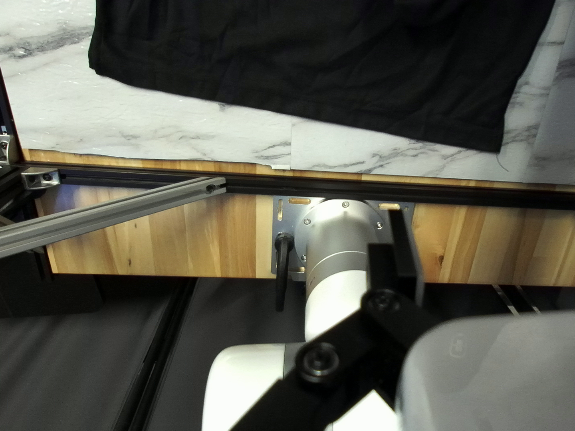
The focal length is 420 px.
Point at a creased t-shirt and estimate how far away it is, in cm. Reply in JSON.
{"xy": [399, 68], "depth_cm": 47.6}
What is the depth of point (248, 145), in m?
0.505
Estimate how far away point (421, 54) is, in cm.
47.0
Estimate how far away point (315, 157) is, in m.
0.519
